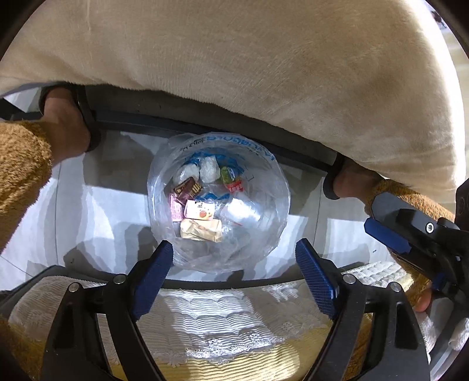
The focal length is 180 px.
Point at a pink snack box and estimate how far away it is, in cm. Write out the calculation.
Location: (198, 210)
Opposite edges: (185, 208), (214, 212)
Size in the image = √((214 - 185)² + (212 - 208)²) = 29 px
True size ≈ 6.7 cm
Distance = focal length × true size / size in the image = 180 × 6.7 / 29 = 41.6 cm
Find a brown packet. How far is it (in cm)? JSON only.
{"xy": [187, 188], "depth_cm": 36.5}
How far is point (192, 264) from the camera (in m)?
0.28
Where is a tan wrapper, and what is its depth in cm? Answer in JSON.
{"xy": [200, 230], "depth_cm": 38.8}
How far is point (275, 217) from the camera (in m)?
0.35
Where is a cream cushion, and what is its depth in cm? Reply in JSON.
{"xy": [234, 73], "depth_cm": 8.9}
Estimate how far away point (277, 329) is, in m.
0.22
